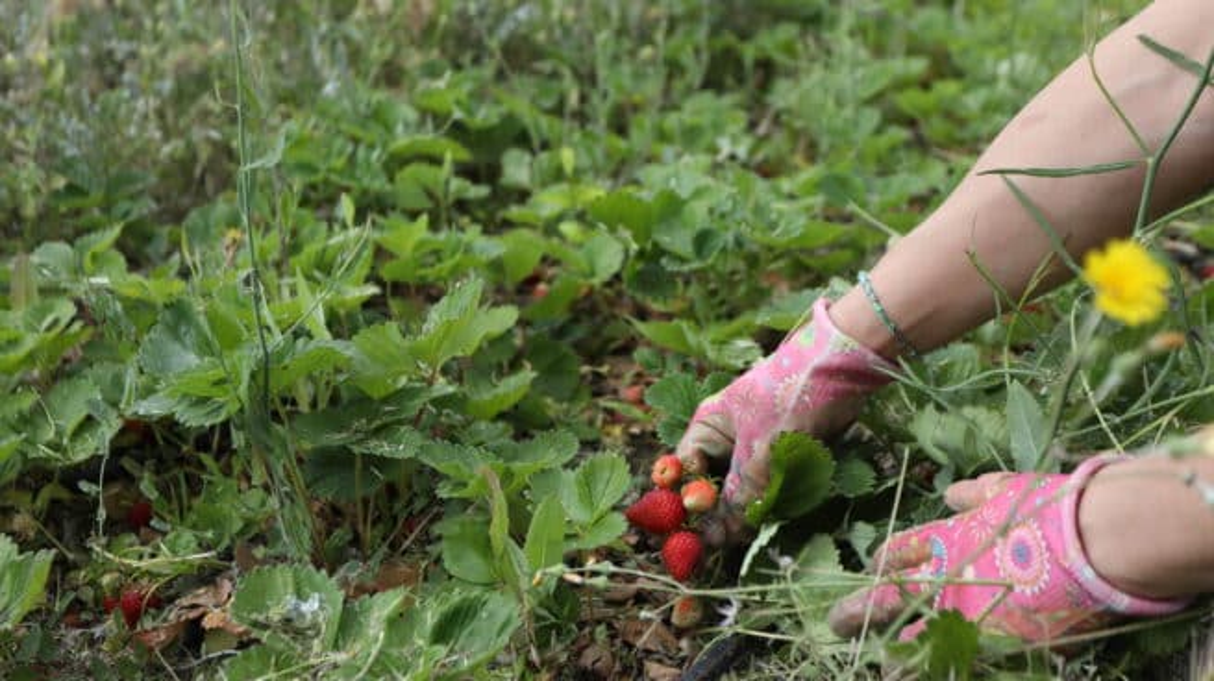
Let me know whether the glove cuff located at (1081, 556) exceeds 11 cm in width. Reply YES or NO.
NO

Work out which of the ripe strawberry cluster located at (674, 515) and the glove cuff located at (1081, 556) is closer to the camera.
The glove cuff

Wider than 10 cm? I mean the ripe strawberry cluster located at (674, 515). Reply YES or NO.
NO

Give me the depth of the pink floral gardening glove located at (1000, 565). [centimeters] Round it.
87 cm

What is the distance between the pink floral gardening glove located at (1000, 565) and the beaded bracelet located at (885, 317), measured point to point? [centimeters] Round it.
16 cm

